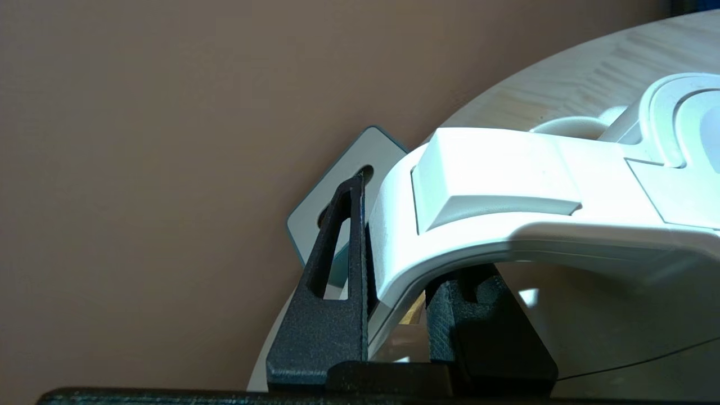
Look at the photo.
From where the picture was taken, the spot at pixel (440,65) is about 45.8 cm away.
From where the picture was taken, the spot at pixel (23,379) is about 41.8 cm away.
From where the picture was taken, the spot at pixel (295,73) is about 38.0 cm away.
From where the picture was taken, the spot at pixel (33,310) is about 38.1 cm away.
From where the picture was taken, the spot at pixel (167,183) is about 37.7 cm away.
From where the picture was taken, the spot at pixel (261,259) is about 48.5 cm away.
